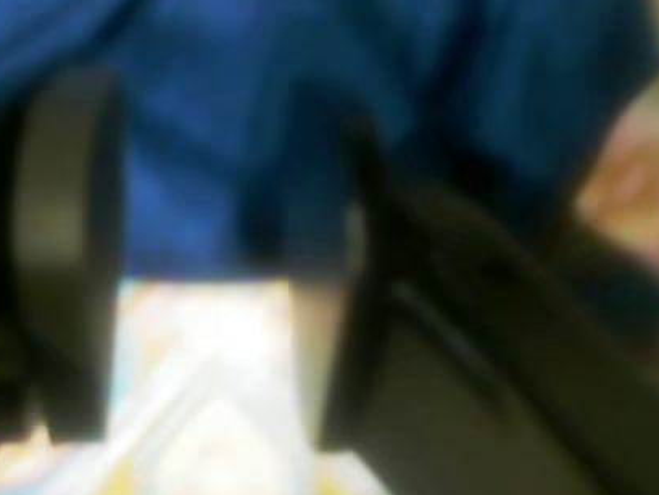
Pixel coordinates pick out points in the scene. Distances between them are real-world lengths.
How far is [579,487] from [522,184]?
120mm

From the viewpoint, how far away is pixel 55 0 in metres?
0.200

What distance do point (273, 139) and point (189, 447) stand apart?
0.070m

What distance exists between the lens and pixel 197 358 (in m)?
0.194

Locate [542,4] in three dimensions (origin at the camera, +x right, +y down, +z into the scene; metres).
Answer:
(0.041, -0.048, 0.181)

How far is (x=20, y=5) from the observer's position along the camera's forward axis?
0.661 ft

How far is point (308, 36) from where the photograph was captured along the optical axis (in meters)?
0.189

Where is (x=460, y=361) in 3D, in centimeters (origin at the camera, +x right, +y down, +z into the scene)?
(1.1, 1.0, 8.1)

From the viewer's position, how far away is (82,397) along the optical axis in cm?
9.6

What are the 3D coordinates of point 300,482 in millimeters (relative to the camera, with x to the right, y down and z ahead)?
(-7, 49, 189)

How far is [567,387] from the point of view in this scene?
7.4 centimetres

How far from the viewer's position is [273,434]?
191mm

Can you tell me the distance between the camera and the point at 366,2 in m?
0.187

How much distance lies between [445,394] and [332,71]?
0.115 metres

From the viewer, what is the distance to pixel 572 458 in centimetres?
6.8
